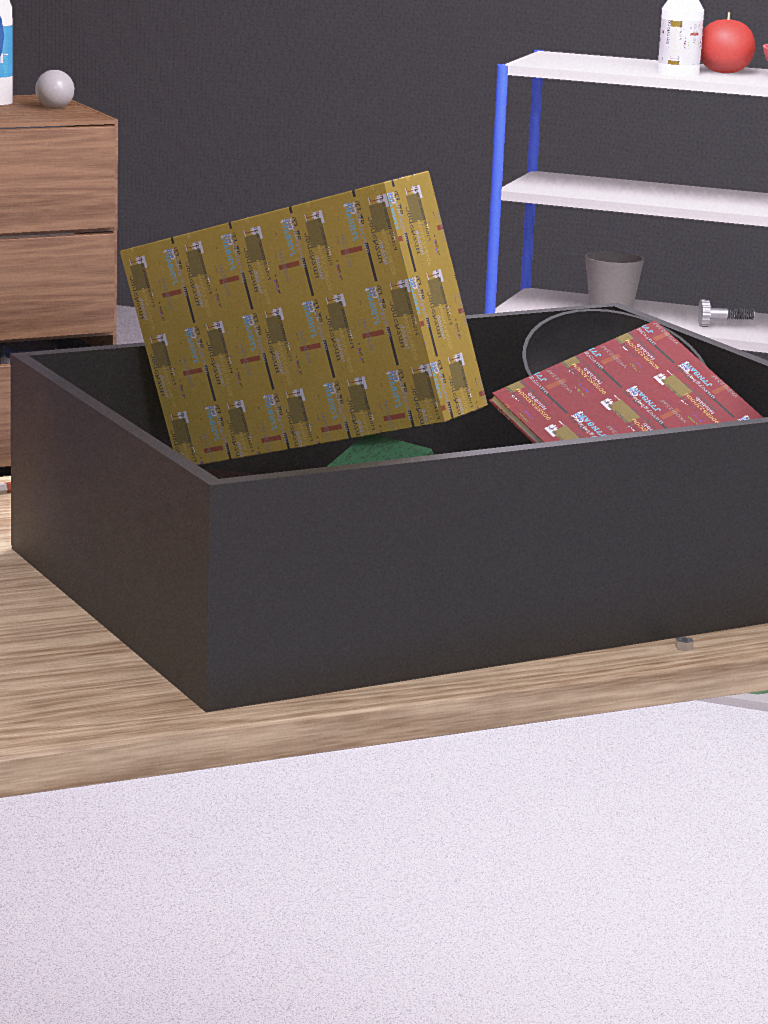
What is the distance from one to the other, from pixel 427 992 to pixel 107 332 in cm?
128.5

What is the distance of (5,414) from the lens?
3.546m

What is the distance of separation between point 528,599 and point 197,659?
268 millimetres

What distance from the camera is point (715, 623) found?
2.003 metres

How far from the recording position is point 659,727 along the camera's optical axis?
3575 millimetres

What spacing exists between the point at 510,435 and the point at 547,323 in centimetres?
17.9

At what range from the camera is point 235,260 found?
6.613ft

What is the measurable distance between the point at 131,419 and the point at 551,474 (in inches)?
16.87

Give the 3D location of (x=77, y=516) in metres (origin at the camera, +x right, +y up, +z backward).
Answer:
(-0.242, -0.004, -1.987)

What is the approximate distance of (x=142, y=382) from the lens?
2136 mm

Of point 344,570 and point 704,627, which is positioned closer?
point 344,570

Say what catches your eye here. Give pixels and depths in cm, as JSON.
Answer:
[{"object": "box", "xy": [306, 324], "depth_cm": 198.7}]

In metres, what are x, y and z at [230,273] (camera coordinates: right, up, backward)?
(-0.123, 0.192, -2.023)

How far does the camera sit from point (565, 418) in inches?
80.23

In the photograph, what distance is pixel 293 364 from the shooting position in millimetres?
2006

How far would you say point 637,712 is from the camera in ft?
11.897

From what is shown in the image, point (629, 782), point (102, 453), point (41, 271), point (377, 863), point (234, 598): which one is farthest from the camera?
point (41, 271)

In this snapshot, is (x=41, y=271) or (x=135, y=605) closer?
(x=135, y=605)
